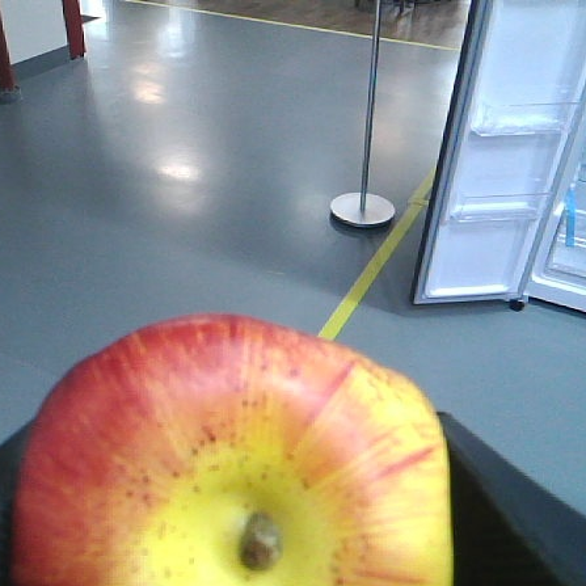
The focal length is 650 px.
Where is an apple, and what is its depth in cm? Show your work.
Position in the image: (227, 472)
Endpoints: (20, 471), (447, 471)
Size in pixels = 447 - 20 = 427 px
Physical size ≈ 6.0 cm
Distance = focal length * physical size / size in pixels = 650 * 6.0 / 427 = 9.1 cm
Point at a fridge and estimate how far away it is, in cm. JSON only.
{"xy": [549, 202], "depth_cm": 194.8}
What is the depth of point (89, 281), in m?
2.327
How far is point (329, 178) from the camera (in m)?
3.029
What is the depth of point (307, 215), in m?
2.736
